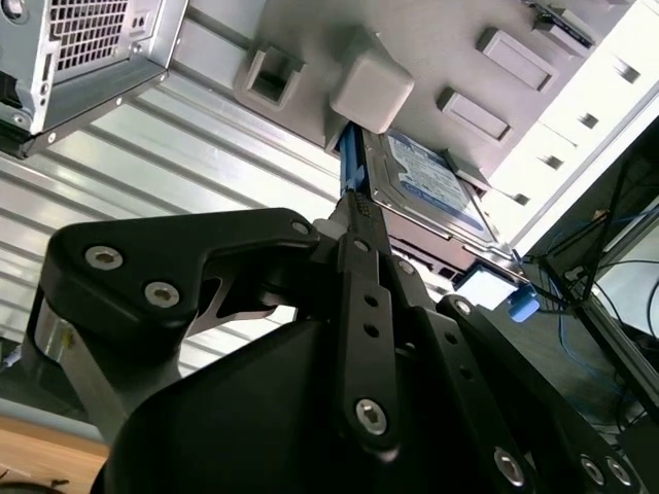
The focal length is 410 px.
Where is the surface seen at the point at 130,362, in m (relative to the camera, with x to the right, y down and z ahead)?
(-0.035, 0.021, 0.072)

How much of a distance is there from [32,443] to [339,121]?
0.89 metres

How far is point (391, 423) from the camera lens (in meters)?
0.07

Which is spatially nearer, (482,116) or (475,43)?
(475,43)

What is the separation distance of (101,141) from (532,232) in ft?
1.28

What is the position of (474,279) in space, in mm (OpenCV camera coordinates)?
(76, 18, 211)

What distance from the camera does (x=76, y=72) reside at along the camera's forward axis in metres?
0.20

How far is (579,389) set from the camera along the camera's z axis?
5.780ft

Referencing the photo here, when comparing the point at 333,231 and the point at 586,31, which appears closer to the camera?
the point at 333,231

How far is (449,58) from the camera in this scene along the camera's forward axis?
0.29 metres

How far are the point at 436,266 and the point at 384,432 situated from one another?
15.7 centimetres

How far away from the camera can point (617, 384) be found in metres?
1.74

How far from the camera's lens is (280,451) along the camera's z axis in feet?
0.20

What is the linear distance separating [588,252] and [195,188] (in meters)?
1.33

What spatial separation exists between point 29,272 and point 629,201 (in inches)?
58.63

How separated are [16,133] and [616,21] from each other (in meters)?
0.36

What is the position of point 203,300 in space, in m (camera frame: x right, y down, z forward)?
(-0.029, 0.013, 0.096)

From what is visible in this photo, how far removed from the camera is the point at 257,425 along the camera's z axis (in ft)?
0.20

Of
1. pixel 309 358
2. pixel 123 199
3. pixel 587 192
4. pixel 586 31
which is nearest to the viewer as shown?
pixel 309 358

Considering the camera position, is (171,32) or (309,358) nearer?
(309,358)

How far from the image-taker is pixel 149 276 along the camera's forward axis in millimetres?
76

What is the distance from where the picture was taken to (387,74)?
0.17m

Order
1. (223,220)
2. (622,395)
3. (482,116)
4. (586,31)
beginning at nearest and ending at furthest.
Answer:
(223,220)
(586,31)
(482,116)
(622,395)
